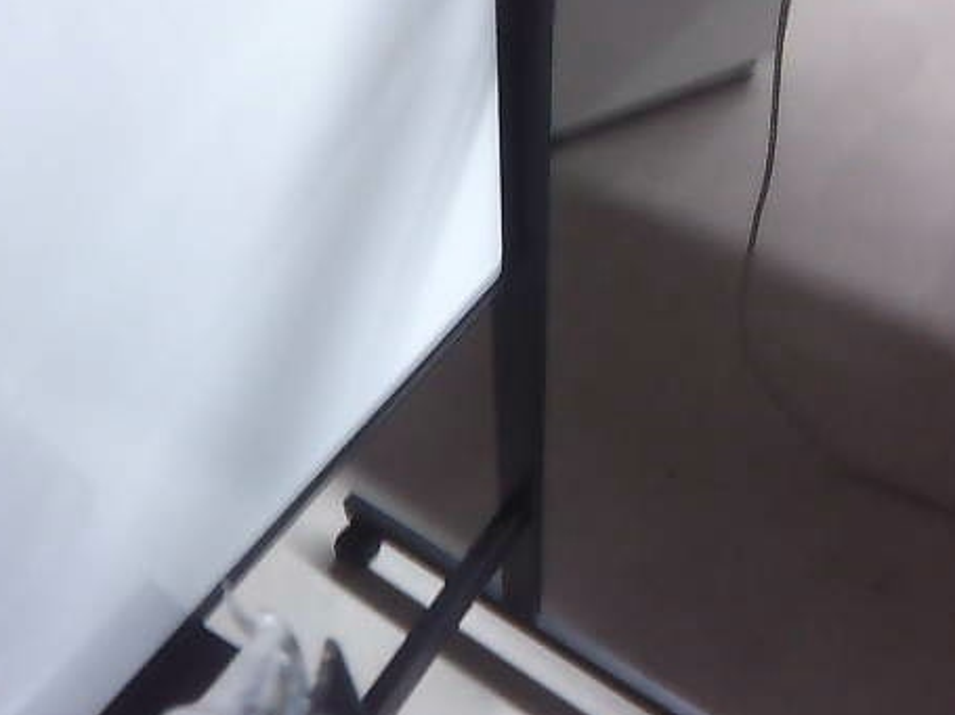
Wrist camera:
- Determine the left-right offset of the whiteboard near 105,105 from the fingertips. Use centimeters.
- 9.7 centimeters left.
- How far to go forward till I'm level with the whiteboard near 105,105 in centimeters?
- Around 26.6 centimeters.
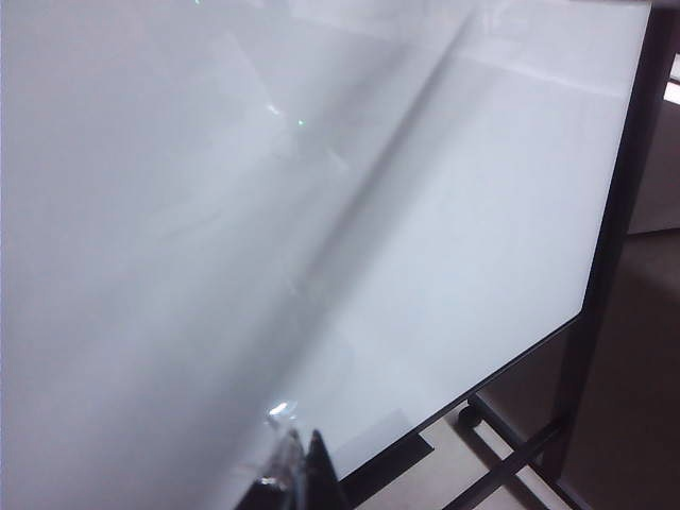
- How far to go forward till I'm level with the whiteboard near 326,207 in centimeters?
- Around 27.6 centimeters.
